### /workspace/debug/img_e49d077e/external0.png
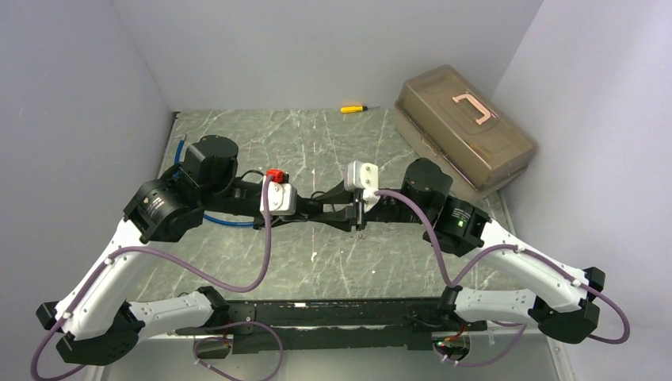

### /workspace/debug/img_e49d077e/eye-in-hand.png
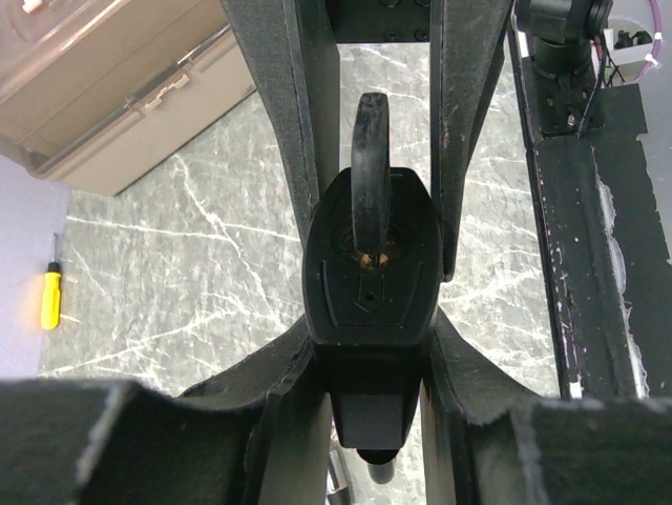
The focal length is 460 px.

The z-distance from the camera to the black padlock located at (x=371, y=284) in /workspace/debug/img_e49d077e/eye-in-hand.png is 3.7 in.
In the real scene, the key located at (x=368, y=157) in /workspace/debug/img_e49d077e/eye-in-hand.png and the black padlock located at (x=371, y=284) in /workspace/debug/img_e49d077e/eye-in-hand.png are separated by 1.0 in, point to point.
